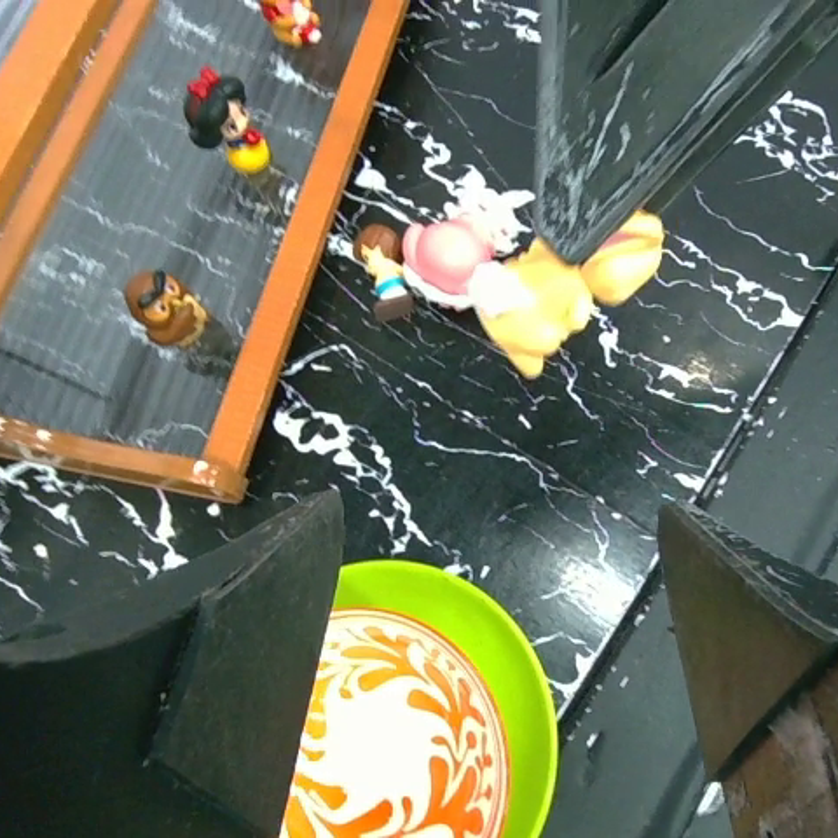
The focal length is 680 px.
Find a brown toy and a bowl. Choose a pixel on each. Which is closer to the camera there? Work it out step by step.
Brown toy: pixel (377, 248), depth: about 36.3 cm
Bowl: pixel (428, 594), depth: about 30.8 cm
Depths: 30.8 < 36.3
Closer: bowl
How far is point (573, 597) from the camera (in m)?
0.315
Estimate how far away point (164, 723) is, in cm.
7.1
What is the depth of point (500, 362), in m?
0.358
